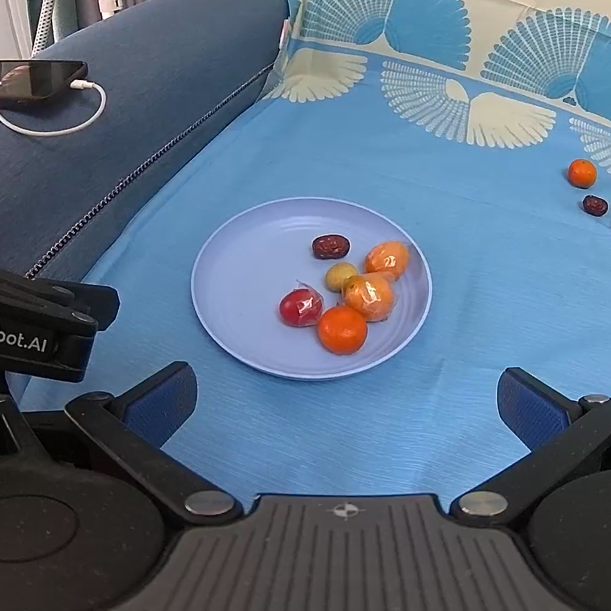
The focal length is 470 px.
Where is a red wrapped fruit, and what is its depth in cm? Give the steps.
Location: (299, 307)
Edge pixels: (279, 307), (323, 307)
Size in the image = 323 - 279 = 44 px
Real size ~ 3.6 cm
Distance from the camera = focal length * real size / size in the image = 470 * 3.6 / 44 = 38.5 cm
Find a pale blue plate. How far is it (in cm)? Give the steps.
Location: (240, 291)
Edge pixels: (190, 289), (432, 289)
Size in the image = 432 - 190 = 242 px
Real size ~ 20.4 cm
Distance from the camera = focal length * real size / size in the image = 470 * 20.4 / 242 = 39.6 cm
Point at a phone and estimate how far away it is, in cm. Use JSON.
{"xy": [13, 81], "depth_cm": 33.2}
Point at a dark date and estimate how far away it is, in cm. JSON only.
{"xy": [594, 205], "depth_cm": 49.8}
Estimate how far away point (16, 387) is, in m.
0.304
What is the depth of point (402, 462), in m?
0.301
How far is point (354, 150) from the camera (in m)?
0.576
